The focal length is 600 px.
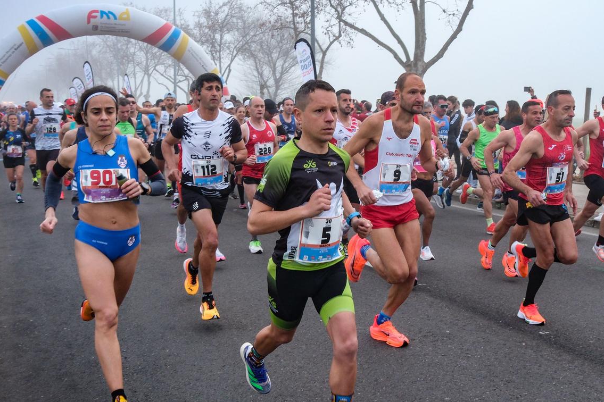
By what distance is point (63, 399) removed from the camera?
14.5ft

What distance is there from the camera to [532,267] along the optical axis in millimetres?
5519

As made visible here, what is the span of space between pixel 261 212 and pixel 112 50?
78419 millimetres

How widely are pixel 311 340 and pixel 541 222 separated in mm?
2491

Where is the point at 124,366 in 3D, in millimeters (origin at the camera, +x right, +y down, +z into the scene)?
(-1376, 1296, 4893)

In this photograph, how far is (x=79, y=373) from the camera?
487 cm

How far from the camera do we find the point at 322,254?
11.5ft

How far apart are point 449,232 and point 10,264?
6651 mm

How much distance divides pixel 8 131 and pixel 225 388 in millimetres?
12527

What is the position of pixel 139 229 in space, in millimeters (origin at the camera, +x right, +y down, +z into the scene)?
(-1146, 207, 4438)

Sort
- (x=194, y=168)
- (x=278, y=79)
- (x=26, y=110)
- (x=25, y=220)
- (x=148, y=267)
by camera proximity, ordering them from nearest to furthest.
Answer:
1. (x=194, y=168)
2. (x=148, y=267)
3. (x=25, y=220)
4. (x=26, y=110)
5. (x=278, y=79)

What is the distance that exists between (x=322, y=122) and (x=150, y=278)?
15.7 ft

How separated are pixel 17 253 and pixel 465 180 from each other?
9.16m

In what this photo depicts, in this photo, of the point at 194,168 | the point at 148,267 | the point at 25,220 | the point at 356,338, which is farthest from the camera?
the point at 25,220

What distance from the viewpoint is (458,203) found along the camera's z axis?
45.3 feet

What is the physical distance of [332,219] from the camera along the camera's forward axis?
3.51 m

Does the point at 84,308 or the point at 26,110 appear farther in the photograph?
the point at 26,110

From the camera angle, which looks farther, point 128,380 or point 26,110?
point 26,110

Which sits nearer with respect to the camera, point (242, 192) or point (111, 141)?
point (111, 141)

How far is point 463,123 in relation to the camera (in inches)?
587

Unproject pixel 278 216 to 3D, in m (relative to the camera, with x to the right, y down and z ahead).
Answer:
(-0.12, 0.08, 3.35)

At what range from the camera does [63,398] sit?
4.45 metres

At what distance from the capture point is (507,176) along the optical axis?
584 centimetres
